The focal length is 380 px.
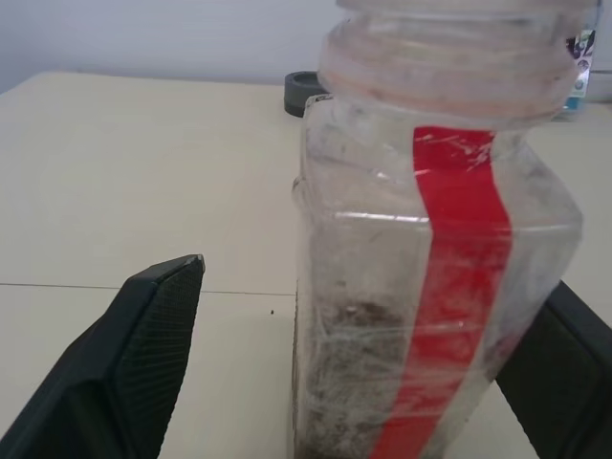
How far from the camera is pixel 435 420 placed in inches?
2.92

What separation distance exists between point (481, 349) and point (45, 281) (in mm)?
225

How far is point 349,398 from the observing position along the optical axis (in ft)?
0.230

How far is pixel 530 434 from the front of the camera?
74mm

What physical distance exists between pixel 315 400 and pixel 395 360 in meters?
0.017

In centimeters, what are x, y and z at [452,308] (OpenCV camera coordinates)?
(2.4, 1.2, 6.1)

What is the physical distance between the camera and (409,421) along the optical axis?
0.075m

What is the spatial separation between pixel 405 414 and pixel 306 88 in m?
0.378

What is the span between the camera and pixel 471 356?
6.4cm

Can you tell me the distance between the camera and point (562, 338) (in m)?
0.066

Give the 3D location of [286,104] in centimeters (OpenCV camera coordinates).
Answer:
(-2.2, -14.2, 42.2)

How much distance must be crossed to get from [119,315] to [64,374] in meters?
0.012

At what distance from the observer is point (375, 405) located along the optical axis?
0.073m

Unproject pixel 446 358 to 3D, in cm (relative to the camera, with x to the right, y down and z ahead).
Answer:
(2.4, 2.2, 6.5)

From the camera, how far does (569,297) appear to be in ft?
0.234

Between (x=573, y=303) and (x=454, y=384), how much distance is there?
0.027 m

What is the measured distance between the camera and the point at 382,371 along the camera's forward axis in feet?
0.222
